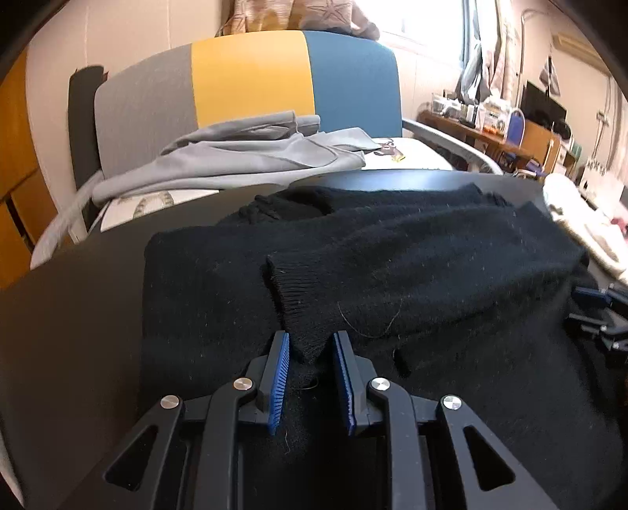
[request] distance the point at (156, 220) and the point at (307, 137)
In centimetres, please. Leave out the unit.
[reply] 54.8
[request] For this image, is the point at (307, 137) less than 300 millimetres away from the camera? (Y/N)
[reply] N.
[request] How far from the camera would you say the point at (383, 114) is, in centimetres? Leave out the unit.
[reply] 73.6
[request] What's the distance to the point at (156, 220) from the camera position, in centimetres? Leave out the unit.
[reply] 23.9
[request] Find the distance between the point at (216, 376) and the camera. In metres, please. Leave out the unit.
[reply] 0.102
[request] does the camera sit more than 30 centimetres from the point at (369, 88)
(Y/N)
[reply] Y.
